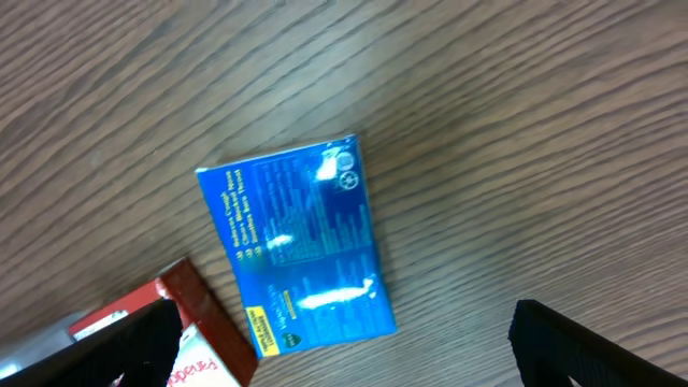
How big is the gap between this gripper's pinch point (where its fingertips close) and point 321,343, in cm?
11.0

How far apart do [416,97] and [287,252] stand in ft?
0.347

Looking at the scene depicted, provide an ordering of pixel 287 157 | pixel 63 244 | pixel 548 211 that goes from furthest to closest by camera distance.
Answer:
pixel 63 244 > pixel 548 211 > pixel 287 157

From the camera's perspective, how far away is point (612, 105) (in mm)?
182

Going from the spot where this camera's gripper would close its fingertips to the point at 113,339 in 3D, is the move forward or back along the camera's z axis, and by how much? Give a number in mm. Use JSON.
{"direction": "back", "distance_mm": 24}

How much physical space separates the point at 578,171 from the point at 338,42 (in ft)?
0.489

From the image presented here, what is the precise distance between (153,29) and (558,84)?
215 millimetres

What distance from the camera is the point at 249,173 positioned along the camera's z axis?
6.70 inches

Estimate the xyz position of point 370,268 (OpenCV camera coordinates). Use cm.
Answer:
(1.5, 3.9, 17.9)

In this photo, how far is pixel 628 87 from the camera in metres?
0.179

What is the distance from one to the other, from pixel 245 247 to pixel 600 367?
0.151m

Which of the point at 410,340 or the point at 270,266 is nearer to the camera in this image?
the point at 270,266

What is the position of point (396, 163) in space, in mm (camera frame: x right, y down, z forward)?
(31, -16, 196)

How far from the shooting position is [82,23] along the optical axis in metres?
0.185

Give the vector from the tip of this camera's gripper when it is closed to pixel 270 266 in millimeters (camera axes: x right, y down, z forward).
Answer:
(-36, 3, 86)

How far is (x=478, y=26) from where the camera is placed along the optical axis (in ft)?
0.575

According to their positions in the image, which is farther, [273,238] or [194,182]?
[194,182]

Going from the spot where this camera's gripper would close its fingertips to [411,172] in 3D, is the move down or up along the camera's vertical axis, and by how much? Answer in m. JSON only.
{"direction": "up", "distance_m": 0.046}

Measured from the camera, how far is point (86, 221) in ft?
0.707

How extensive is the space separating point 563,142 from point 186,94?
0.208m

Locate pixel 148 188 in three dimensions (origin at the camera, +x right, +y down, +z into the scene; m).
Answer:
(-0.115, -0.002, 0.207)

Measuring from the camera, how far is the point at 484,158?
192 millimetres

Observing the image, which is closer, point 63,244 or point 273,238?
point 273,238

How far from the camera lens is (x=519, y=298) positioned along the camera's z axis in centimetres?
21.3

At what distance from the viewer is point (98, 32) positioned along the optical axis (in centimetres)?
18.6

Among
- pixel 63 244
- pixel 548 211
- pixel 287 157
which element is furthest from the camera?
pixel 63 244

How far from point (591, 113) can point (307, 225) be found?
0.527ft
